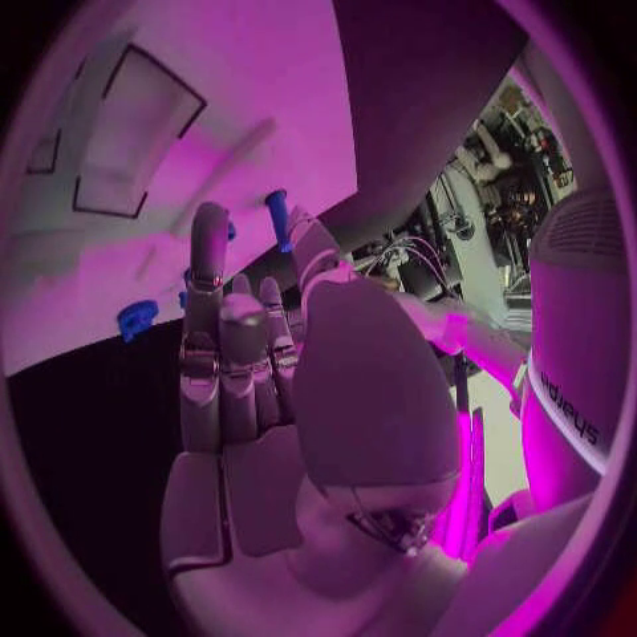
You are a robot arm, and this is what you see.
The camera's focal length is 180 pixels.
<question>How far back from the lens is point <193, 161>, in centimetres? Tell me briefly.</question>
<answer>7.4 cm.</answer>
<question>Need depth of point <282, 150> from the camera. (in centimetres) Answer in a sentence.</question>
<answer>The depth is 10.6 cm.</answer>
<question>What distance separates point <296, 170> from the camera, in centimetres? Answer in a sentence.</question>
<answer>Its depth is about 13.4 cm.</answer>
